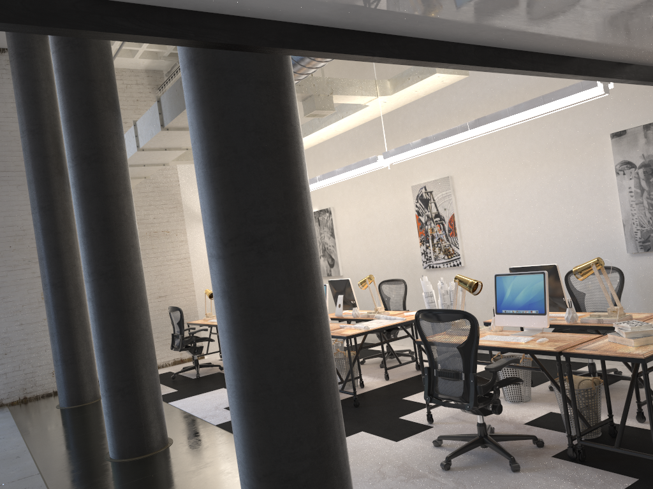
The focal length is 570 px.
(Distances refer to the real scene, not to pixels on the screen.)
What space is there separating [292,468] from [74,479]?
10.3 ft

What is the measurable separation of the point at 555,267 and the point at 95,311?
401 cm

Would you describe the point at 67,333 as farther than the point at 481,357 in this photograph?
Yes

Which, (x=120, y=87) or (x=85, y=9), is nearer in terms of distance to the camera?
(x=85, y=9)

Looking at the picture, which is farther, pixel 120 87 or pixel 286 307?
pixel 120 87

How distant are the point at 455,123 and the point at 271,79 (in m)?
5.12

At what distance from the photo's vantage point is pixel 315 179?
275 inches

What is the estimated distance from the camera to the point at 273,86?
8.27 ft

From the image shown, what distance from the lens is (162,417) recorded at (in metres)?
5.27

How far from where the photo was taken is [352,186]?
916 centimetres

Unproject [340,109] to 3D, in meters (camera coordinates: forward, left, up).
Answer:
(6.64, -0.17, 1.69)

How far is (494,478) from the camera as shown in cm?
358

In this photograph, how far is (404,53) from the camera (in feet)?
6.43

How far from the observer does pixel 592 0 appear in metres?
1.89

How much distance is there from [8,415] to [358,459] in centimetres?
573

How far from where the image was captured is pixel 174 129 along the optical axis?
5.58 meters

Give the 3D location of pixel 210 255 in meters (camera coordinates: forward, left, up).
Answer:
(2.59, 0.53, -0.01)

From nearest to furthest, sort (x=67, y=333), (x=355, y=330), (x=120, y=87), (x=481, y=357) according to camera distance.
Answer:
(x=355, y=330), (x=481, y=357), (x=67, y=333), (x=120, y=87)

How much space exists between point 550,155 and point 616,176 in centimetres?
81

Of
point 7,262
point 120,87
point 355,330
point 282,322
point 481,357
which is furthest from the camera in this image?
point 120,87

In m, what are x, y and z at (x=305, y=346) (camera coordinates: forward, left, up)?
(2.50, 0.09, -0.41)

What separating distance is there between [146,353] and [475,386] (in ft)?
9.89

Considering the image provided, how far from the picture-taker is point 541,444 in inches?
156
